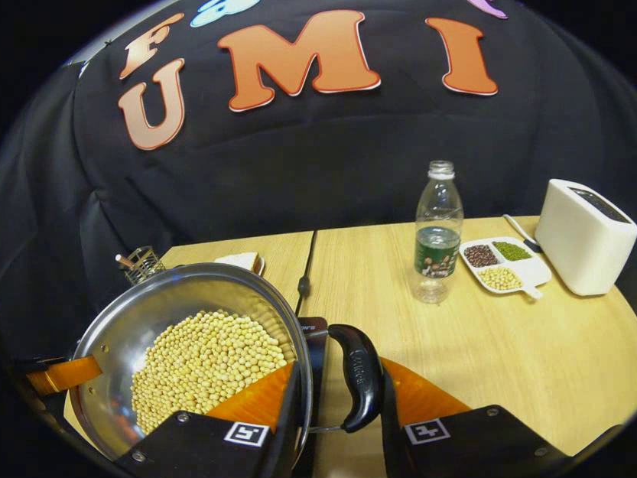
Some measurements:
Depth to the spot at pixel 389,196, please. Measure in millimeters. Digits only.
618
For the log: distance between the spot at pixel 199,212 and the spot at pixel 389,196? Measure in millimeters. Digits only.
577
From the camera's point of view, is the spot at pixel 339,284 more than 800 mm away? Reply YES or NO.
NO
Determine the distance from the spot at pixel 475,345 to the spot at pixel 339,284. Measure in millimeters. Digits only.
252
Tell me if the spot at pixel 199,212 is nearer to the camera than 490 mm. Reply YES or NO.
NO
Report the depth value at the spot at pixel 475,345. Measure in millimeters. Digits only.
247
